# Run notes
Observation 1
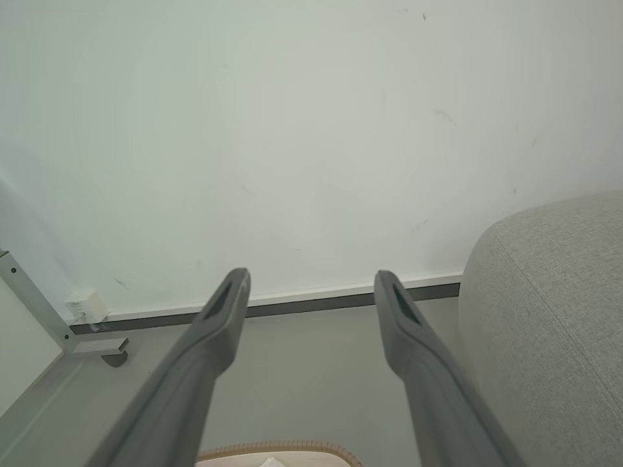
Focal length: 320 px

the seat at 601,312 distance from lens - 24.8 cm
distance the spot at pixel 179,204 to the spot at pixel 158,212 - 6.6 cm
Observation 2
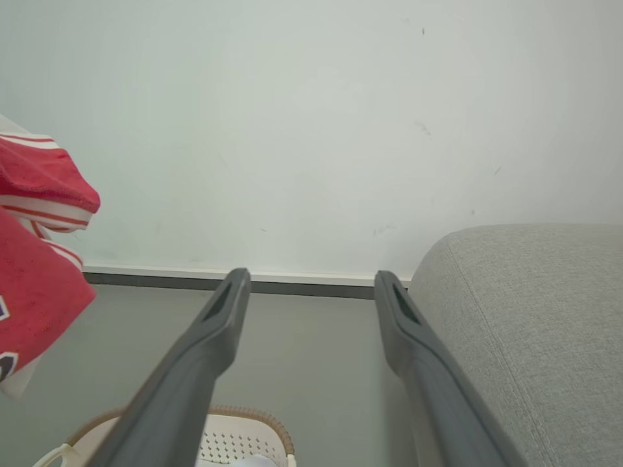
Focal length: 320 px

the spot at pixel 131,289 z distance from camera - 91.0 cm
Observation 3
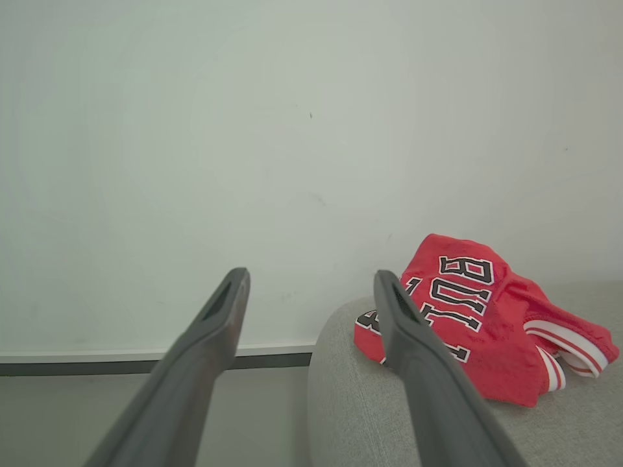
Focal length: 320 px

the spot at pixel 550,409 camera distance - 24.9 cm
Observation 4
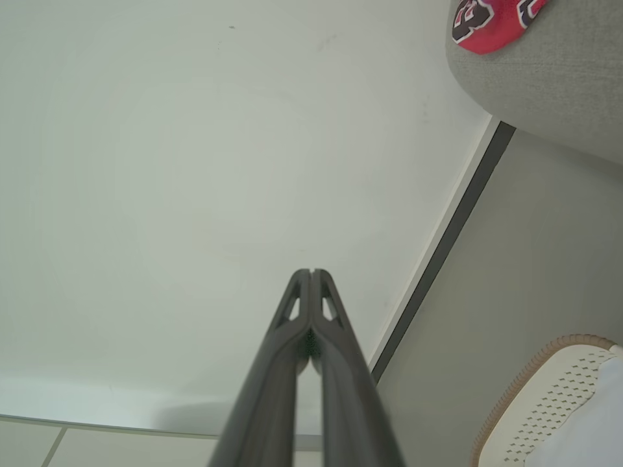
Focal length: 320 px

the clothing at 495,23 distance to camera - 24.6 cm
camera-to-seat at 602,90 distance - 19.8 cm
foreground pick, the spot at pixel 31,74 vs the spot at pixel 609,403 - The spot at pixel 609,403
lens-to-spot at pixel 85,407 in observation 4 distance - 99.2 cm
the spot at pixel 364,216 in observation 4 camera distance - 75.1 cm
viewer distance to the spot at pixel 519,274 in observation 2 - 33.9 cm
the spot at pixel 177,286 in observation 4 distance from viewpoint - 80.2 cm
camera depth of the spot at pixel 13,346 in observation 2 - 16.3 cm
